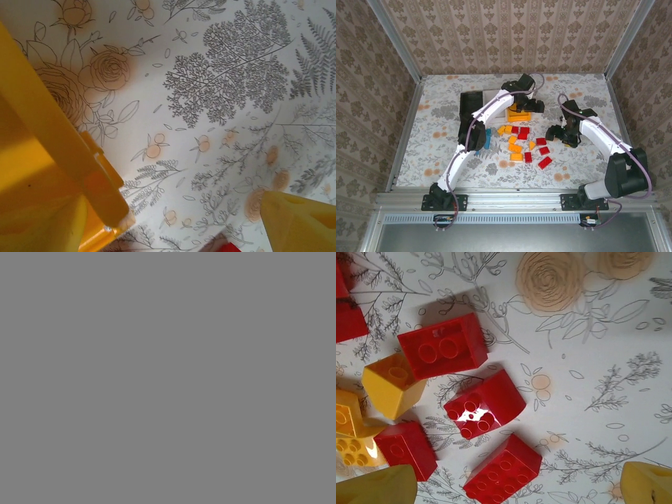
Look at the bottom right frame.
If I'm looking through this camera, how far away is the orange brick at pixel x=392, y=384 (metres)? Return JSON. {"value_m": 0.165}
Is the red brick at pixel x=501, y=471 less than 0.1 meters away from where the picture was taken? Return JSON. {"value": false}
Depth estimate for pixel x=449, y=254, please. Answer in metres. Return JSON. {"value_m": 0.152}
